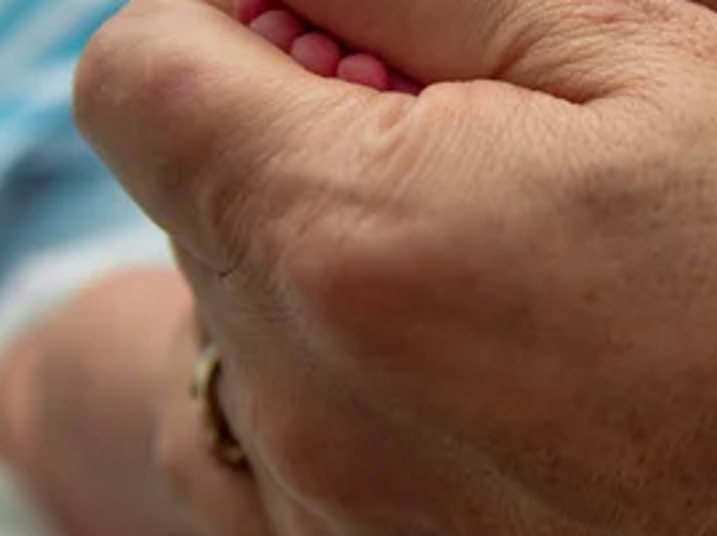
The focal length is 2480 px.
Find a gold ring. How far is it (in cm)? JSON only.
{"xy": [214, 409], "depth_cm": 36.1}
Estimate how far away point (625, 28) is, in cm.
31.2
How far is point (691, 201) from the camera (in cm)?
29.6
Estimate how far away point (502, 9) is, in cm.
31.5
